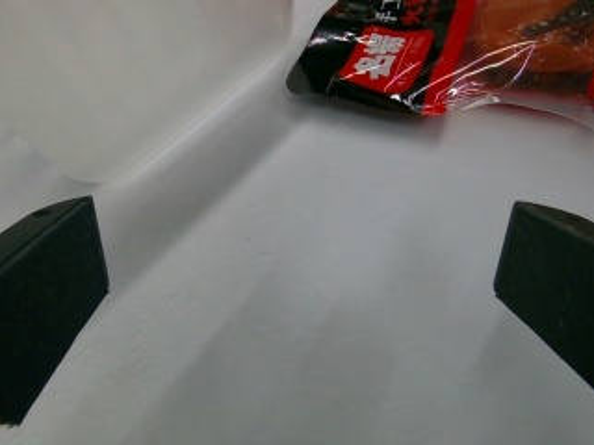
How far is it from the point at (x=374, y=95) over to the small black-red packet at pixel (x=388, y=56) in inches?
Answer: 0.9 inches
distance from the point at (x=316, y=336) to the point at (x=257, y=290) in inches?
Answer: 1.0 inches
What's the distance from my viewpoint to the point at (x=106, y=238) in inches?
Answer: 6.1 inches
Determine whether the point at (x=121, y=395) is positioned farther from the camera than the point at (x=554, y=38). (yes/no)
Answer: No
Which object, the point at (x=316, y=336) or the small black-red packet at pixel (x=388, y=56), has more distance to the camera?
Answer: The small black-red packet at pixel (x=388, y=56)
